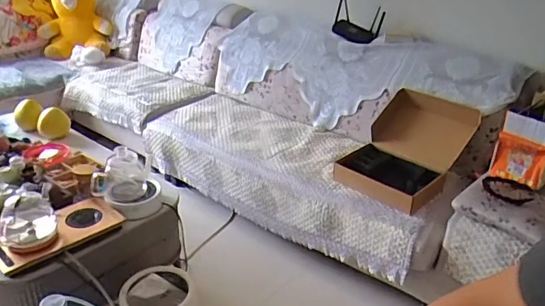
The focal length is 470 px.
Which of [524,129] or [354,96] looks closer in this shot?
[524,129]

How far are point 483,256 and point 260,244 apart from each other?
2.913 feet

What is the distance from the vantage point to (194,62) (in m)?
2.720

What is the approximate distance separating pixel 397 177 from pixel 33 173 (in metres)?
1.336

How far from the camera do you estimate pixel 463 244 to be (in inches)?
61.04

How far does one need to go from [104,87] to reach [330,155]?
51.99 inches

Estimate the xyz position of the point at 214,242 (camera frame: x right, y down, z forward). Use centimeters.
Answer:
(-25.3, 39.1, 204.2)

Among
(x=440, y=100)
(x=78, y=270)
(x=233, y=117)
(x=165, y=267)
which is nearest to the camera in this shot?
(x=78, y=270)

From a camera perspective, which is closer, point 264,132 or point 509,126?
point 509,126

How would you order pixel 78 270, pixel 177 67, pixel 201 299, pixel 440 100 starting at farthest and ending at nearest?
pixel 177 67
pixel 440 100
pixel 201 299
pixel 78 270

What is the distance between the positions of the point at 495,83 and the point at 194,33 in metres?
1.702

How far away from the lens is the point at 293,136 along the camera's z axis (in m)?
2.291

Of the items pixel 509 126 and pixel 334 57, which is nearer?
pixel 509 126

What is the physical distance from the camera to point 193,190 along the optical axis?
7.586 feet

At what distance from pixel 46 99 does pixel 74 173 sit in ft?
4.110

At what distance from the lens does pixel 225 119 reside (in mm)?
2385

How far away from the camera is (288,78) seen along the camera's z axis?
254.7 centimetres

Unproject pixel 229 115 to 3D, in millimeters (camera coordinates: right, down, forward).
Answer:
(-227, -199, 2441)

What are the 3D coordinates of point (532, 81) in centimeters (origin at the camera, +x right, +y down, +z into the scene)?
(115.3, -31.7, 206.7)

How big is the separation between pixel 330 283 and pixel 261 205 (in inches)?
17.19

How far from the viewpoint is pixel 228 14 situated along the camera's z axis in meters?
2.721

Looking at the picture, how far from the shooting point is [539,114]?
1739 millimetres

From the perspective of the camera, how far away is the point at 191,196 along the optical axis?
2263 mm
